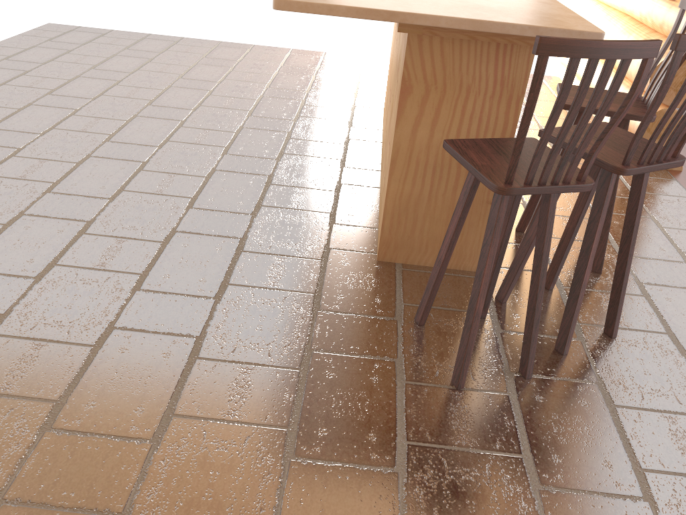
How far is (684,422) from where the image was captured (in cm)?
227

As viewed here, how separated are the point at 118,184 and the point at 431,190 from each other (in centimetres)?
191

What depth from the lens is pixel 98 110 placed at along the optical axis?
4580 mm

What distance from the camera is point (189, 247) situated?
3.01 metres

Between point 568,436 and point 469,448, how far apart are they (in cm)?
39

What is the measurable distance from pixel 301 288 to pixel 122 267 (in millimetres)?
857

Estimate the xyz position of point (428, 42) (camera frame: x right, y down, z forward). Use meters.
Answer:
(0.36, -0.90, 2.49)

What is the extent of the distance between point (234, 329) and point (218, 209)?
1088 mm

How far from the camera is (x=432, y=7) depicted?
7.40 ft

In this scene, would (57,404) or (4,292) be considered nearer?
(57,404)

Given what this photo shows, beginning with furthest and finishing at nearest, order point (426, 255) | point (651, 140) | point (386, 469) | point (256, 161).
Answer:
point (256, 161), point (426, 255), point (651, 140), point (386, 469)

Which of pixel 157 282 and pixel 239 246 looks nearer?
pixel 157 282

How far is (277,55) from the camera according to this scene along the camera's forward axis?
21.3 feet

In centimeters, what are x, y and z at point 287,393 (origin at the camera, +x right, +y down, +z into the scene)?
(-21, 51, 221)

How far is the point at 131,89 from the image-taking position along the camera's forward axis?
508 cm

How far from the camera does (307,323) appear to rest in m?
2.58

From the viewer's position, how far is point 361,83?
5846mm

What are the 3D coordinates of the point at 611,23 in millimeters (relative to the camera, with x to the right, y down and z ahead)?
(2340, -2036, 5181)

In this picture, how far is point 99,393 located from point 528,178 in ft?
5.45

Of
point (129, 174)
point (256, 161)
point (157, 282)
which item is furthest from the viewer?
point (256, 161)

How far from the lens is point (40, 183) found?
11.4 feet

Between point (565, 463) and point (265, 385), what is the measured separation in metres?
1.10

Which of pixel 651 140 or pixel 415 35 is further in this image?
pixel 415 35
